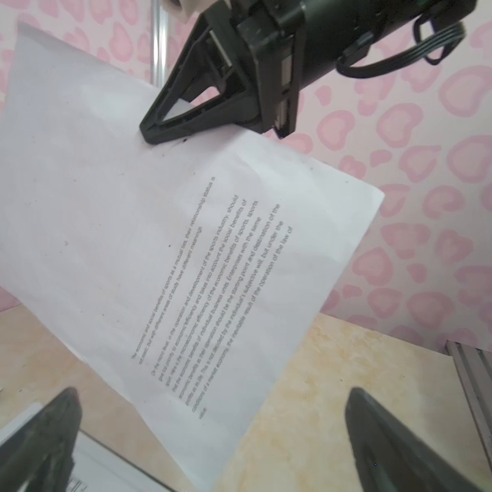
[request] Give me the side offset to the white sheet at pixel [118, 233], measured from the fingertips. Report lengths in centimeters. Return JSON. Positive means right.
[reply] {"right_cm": -6.5}
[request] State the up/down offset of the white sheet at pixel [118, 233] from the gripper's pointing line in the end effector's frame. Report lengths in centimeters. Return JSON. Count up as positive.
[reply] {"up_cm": 0.5}
